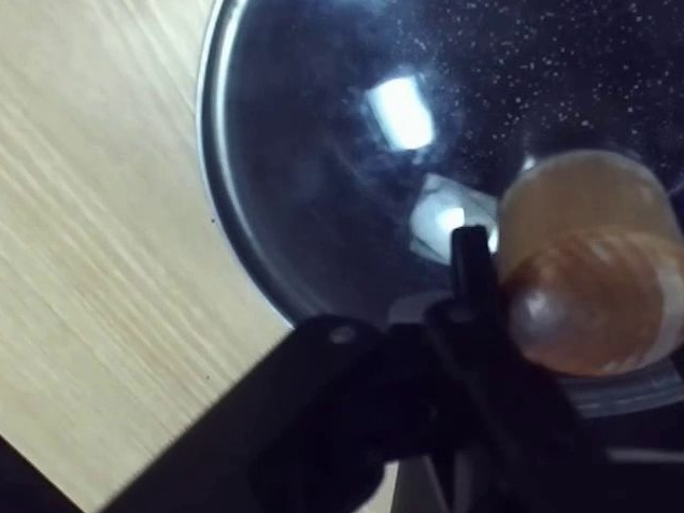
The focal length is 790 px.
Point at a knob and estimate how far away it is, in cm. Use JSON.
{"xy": [598, 268], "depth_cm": 14.0}
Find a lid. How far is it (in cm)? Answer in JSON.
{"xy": [609, 10], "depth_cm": 17.5}
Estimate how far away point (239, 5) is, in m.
0.175
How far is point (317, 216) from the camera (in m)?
0.198
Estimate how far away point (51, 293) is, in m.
0.346
